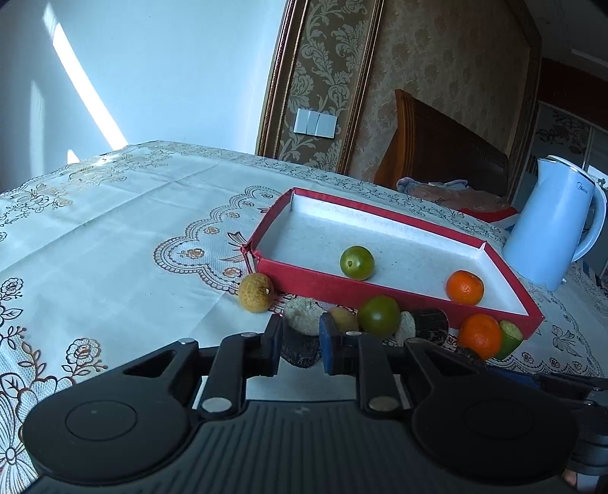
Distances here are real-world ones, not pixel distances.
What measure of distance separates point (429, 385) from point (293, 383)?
115 mm

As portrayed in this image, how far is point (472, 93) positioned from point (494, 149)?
62.9 cm

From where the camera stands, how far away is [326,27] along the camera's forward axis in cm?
76.7

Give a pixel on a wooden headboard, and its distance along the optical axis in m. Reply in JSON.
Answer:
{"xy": [436, 144], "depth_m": 1.298}

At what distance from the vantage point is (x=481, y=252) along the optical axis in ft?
1.261

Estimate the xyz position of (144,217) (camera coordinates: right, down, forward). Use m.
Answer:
(-0.188, -0.043, 0.306)

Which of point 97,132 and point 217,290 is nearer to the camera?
point 217,290

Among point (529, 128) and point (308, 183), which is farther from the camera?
point (529, 128)

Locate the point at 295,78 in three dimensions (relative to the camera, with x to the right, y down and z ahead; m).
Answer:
(-0.016, -0.587, 0.833)

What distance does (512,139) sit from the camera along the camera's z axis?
203.0cm

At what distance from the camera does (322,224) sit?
0.379 meters

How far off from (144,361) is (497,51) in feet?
8.412

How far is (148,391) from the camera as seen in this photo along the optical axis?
5.9 centimetres

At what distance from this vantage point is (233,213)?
36.2 centimetres

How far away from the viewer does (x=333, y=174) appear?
669 mm

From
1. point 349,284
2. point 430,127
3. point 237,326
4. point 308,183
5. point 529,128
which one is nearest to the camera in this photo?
point 237,326

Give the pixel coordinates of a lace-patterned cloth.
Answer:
(114,235)

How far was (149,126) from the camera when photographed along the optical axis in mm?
744
